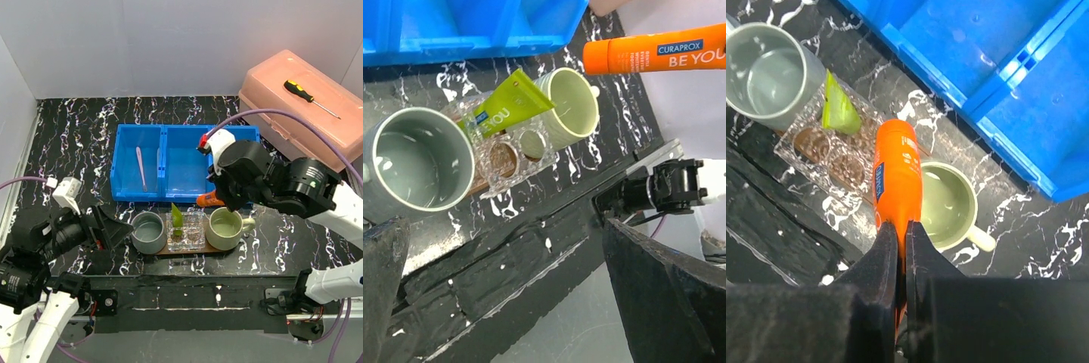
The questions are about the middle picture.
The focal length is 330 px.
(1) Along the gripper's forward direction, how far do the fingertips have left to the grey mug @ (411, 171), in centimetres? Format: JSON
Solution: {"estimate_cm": 15.0}
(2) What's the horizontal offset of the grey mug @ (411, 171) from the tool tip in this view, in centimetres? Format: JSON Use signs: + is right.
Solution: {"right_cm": -10.2}
